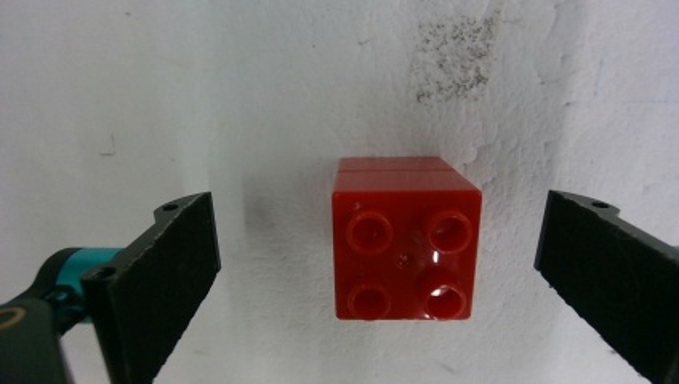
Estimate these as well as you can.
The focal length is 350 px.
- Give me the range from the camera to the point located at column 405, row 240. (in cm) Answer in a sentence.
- It's roughly 7.4cm from the lens.
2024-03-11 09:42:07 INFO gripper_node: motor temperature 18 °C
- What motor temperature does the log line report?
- 18 °C
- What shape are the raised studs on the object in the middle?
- Round, with hollow centres
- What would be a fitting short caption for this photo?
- Red toy brick between gripper jaws
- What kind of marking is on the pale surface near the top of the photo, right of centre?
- A patch of dark specks
